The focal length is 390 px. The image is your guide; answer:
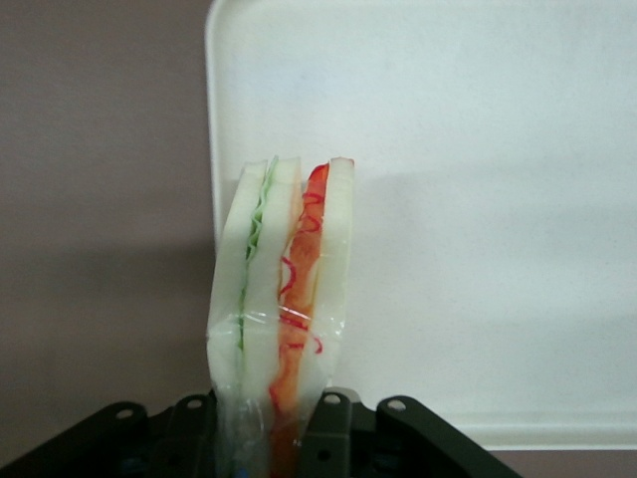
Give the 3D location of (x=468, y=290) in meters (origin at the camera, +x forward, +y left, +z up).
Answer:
(0.230, -0.088, -0.028)

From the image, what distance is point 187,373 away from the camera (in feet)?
0.795

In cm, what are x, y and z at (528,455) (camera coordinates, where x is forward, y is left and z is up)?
(25.3, -13.7, -14.0)

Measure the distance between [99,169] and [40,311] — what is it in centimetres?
9.6

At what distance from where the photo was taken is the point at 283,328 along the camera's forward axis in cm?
12.5

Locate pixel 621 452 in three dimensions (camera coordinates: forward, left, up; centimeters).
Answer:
(25.2, -19.6, -13.6)

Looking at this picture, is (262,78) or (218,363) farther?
(262,78)

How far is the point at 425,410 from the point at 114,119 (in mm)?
213

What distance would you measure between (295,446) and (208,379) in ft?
0.502

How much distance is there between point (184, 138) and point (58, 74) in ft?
0.246

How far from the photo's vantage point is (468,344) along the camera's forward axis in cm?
23.6

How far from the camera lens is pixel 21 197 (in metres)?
0.222

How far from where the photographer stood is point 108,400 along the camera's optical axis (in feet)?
0.807

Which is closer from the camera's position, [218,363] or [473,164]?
[218,363]

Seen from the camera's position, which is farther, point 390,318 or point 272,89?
point 390,318

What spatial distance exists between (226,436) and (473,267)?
0.557 ft

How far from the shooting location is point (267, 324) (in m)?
0.125

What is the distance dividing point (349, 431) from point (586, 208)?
201 millimetres

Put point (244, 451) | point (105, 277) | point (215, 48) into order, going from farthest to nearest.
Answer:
point (105, 277)
point (215, 48)
point (244, 451)

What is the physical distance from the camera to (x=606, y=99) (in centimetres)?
21.0

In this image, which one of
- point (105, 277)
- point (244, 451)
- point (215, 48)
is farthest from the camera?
point (105, 277)

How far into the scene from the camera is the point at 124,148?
0.216 metres

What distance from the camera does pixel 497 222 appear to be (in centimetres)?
22.2
